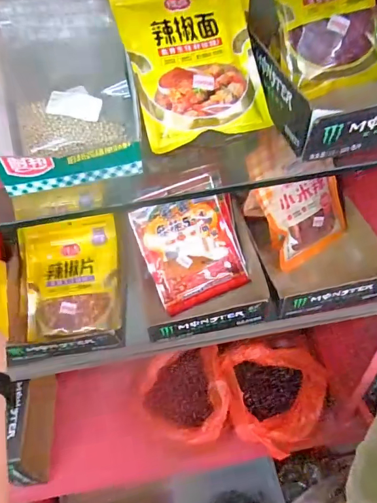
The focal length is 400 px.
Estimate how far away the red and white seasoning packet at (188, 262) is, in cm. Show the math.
Opposite edges: (170, 202), (206, 301)
Physical size: about 16.6 cm
Size in pixels = sqrt((206 - 170)^2 + (301 - 202)^2) = 105 px
Depth = focal length * physical size / size in pixels = 400 * 16.6 / 105 = 63.2 cm
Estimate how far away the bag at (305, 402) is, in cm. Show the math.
Opposite edges: (277, 348), (277, 459)
Physical size: about 24.6 cm
Size in pixels = 459 - 348 = 111 px
Depth = focal length * physical size / size in pixels = 400 * 24.6 / 111 = 88.6 cm
